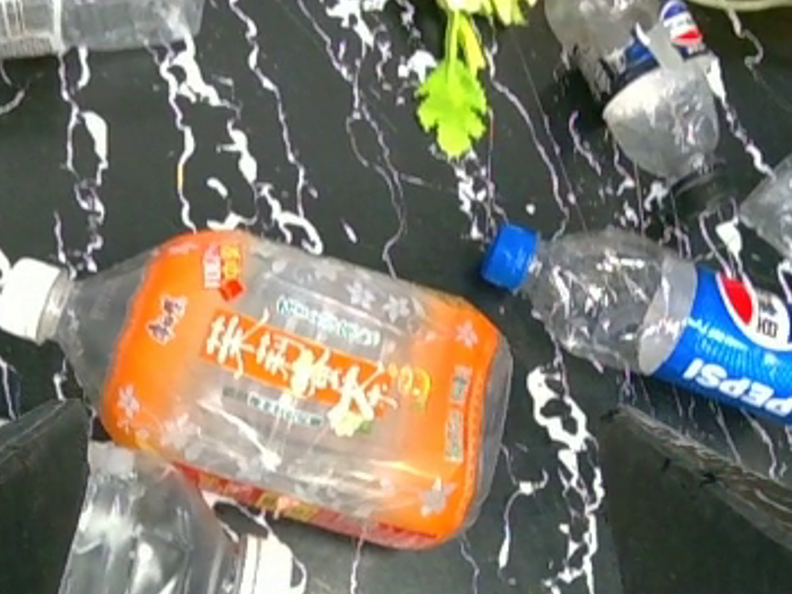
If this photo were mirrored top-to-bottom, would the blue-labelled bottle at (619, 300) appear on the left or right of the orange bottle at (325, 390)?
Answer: Right
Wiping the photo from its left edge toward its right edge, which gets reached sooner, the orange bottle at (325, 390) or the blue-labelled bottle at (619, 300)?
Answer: The orange bottle
